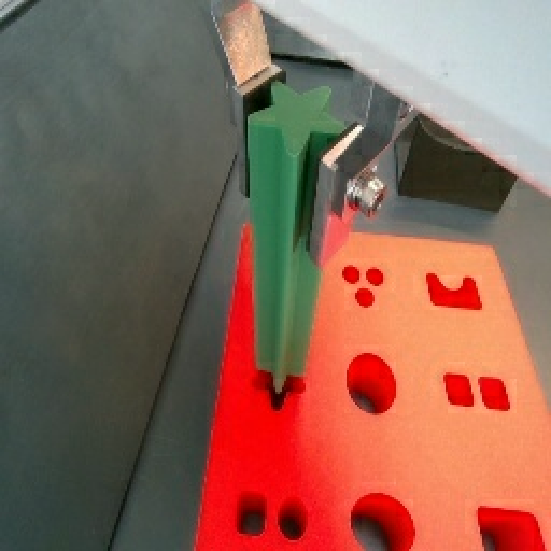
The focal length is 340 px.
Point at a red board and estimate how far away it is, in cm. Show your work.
Pixel: (453, 444)
Endpoints: (220, 390), (539, 390)
Apparent span = 539 - 220 = 319 px
Actual span ≈ 22.6 cm
Distance = focal length * actual span / apparent span = 340 * 22.6 / 319 = 24.1 cm
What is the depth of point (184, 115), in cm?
37.7
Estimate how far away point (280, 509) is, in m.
0.205
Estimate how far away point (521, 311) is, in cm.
33.0
